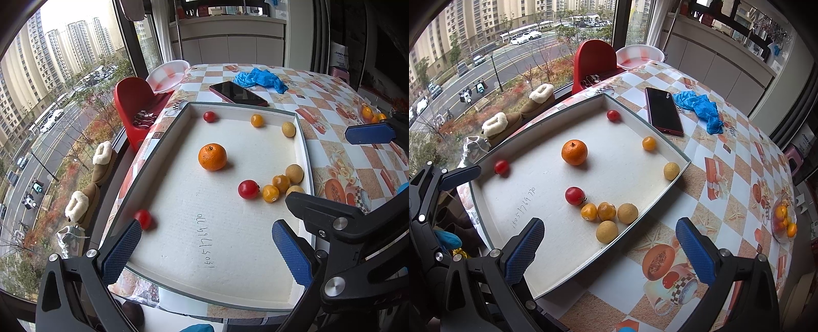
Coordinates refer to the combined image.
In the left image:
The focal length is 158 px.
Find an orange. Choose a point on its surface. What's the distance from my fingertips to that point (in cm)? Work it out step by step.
Where the fingertips would meet: at (206, 215), depth ≈ 13.1 cm
Orange: at (212, 156), depth ≈ 19.6 cm
Ahead = object depth - fingertip depth = 19.6 - 13.1 = 6.5 cm
Right of the fingertips ≈ 0.8 cm
Down from the fingertips ≈ -5.7 cm
Distance = √(ahead² + right² + down²) = √(6.5² + 0.8² + (-5.7)²) = 8.7 cm
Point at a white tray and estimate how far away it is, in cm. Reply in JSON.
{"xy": [230, 243], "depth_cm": 15.7}
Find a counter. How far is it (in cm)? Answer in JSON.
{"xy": [332, 107], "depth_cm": 30.7}
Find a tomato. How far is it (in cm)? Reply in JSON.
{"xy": [143, 219], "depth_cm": 16.6}
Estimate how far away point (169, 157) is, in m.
0.244
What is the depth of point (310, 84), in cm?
40.6
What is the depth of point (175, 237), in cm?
16.7
